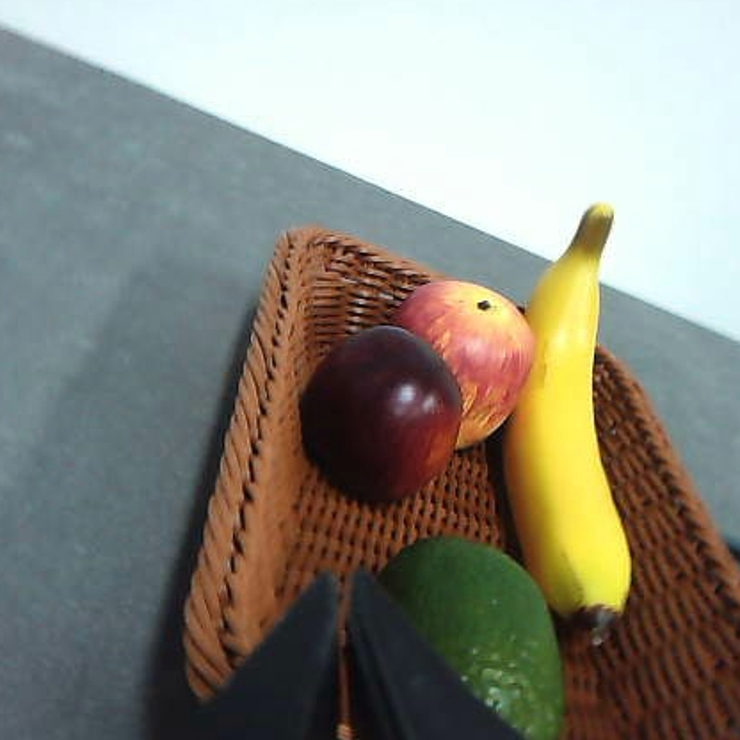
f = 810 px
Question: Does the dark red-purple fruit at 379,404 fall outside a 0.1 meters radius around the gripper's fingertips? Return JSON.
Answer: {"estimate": true}

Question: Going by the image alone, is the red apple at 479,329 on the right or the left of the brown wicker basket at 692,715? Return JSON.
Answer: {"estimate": "left"}

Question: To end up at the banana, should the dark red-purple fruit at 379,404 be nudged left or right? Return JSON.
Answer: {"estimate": "right"}

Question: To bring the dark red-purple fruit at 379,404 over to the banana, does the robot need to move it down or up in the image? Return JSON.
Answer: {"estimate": "down"}

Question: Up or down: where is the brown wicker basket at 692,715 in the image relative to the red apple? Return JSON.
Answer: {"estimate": "down"}

